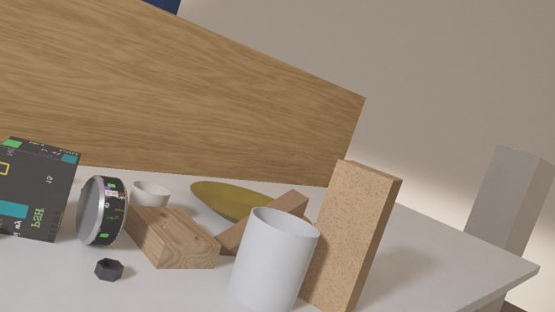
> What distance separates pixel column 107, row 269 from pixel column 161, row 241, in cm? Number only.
8.3
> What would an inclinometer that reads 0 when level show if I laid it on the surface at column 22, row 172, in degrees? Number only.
90
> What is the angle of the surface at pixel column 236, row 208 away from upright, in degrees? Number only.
90
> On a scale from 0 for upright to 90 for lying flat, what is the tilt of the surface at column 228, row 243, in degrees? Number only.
52
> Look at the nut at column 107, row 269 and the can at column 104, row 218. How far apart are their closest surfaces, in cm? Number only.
3.1
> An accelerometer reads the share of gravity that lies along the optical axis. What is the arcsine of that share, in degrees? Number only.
7
